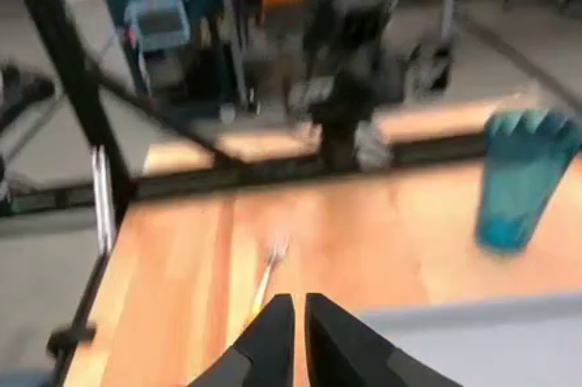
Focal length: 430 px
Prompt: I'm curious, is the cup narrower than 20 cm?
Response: yep

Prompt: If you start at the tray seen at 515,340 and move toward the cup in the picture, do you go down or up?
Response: up

